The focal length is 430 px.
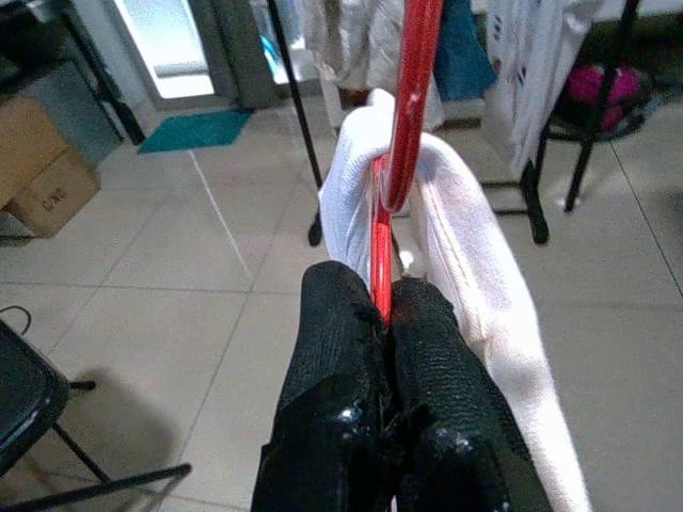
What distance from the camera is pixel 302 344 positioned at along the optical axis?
70 mm

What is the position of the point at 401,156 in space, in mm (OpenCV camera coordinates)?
(10, -16, 73)

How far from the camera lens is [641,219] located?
107.6 cm

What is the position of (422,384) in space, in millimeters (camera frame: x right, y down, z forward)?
(12, 19, 61)

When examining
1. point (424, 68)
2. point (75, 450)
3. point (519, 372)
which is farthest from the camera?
point (75, 450)

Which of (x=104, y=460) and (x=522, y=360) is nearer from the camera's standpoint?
(x=522, y=360)

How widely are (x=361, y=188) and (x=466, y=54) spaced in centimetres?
82.8

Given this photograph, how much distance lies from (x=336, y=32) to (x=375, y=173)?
0.957 meters

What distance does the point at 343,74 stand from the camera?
963 millimetres

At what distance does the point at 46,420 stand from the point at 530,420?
748 millimetres

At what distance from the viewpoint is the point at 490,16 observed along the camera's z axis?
0.892 metres

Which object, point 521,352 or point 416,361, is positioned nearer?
point 416,361

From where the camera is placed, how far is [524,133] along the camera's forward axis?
0.999m

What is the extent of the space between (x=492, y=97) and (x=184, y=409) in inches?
39.26

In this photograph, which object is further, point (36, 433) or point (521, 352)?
point (36, 433)

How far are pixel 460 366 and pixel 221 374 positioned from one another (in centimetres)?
101.1

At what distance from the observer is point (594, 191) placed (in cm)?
117.2

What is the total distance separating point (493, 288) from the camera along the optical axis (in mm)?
115

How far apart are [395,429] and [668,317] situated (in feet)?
3.509

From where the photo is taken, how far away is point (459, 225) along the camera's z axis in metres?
0.116

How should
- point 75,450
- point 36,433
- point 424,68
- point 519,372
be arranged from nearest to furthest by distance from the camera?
point 424,68
point 519,372
point 36,433
point 75,450

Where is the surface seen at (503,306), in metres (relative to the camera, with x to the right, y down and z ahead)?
(0.043, 0.015, 0.114)

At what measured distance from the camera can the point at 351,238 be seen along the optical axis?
0.113m
